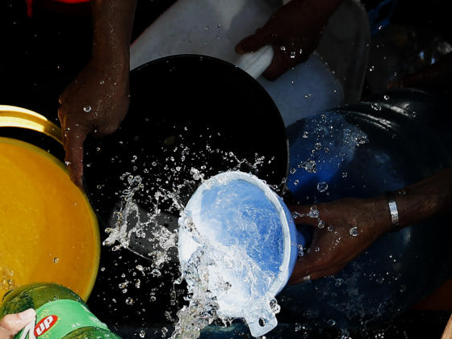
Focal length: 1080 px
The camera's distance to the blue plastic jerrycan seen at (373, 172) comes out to 1.35 m.
